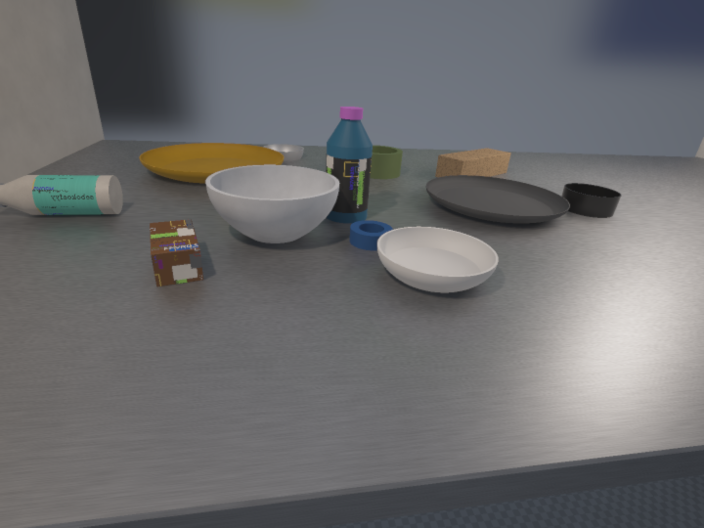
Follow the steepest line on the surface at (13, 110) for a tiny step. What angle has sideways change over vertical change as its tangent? 0°
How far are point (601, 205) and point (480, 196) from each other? 0.19 meters
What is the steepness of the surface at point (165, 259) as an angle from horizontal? 90°
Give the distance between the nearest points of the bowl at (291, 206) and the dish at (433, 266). 0.07 meters
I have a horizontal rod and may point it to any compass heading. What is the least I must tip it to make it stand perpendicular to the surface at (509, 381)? 90°
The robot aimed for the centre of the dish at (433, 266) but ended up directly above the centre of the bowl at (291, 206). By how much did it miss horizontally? 0.21 meters
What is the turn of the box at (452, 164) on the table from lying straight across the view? 41°
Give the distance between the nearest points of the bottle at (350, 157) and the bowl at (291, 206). 0.01 meters
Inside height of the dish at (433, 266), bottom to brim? 0.02 meters
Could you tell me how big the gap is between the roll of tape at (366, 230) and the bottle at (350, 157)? 0.04 meters
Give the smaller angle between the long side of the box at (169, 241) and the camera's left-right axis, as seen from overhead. 65°
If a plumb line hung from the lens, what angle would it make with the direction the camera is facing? 63°
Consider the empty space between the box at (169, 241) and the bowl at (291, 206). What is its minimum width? 0.03 meters
